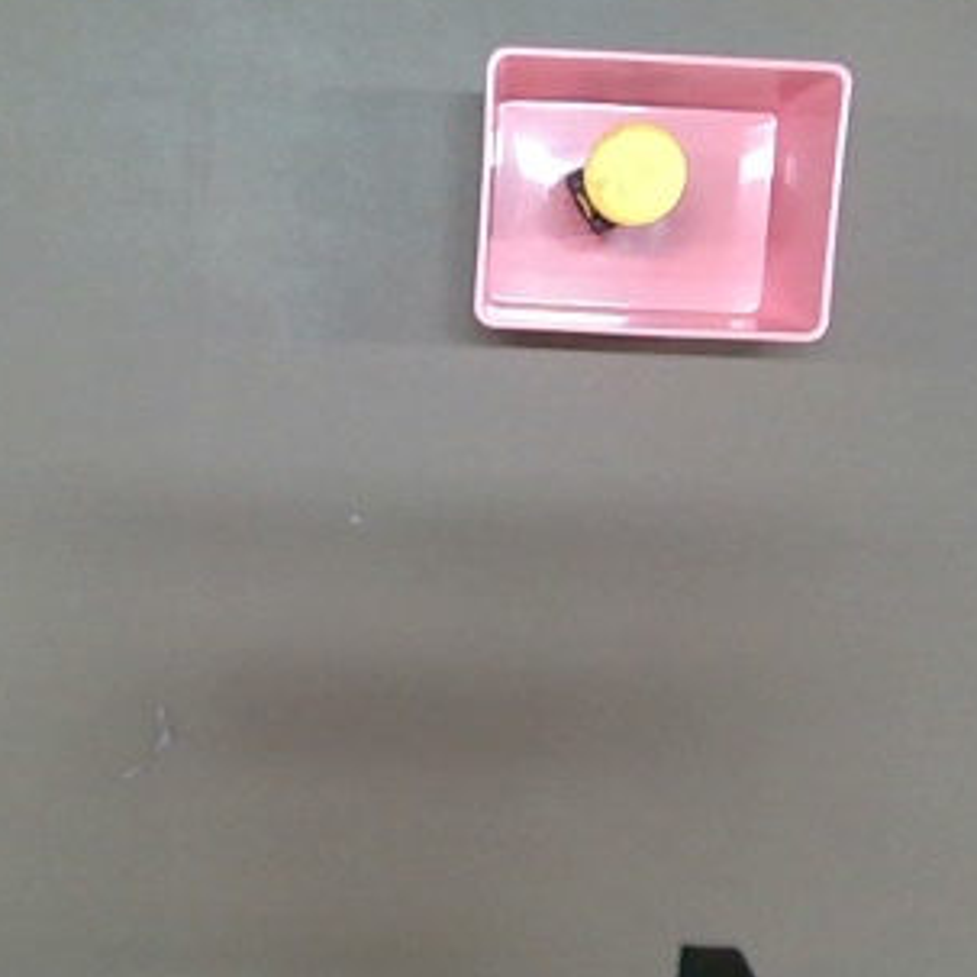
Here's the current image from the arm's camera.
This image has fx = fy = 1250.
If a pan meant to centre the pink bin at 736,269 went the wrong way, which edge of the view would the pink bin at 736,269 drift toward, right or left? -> Right
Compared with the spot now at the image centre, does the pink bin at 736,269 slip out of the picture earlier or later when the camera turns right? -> Later
